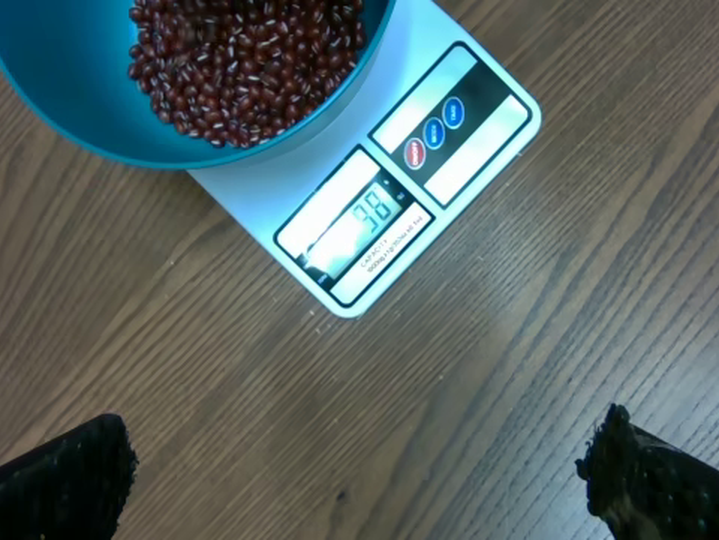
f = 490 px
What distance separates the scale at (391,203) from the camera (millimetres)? around 253mm
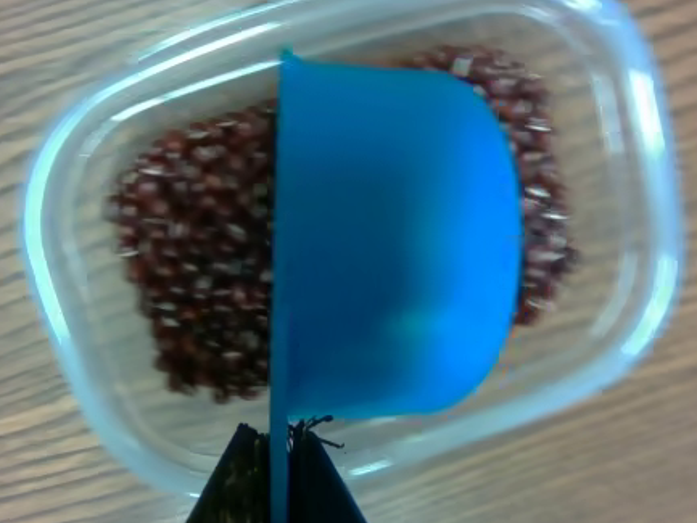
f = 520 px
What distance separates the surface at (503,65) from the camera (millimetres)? around 156mm
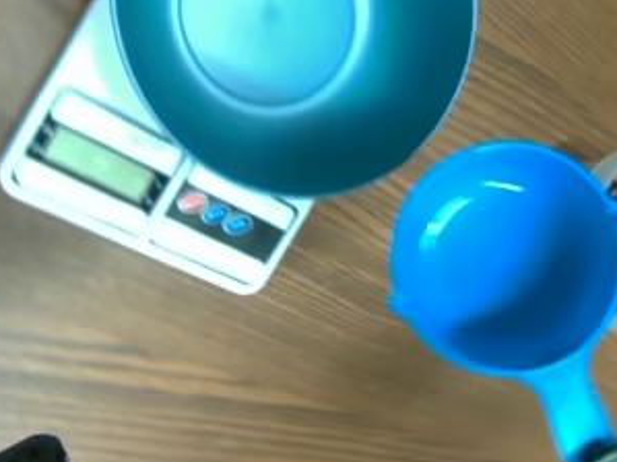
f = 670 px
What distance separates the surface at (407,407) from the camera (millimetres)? around 497mm
